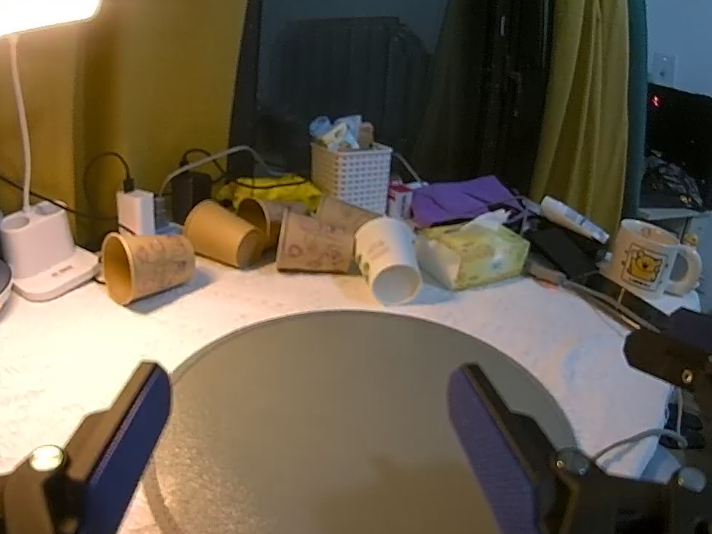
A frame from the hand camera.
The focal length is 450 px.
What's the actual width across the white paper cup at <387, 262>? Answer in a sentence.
A grasp on the white paper cup at <387, 262> requires a jaw opening of about 6.1 cm.
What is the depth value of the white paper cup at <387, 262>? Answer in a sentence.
The estimated depth of the white paper cup at <387, 262> from the camera is 44.8 cm.
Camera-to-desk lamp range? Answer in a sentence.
The range from the camera to the desk lamp is 44.8 cm.
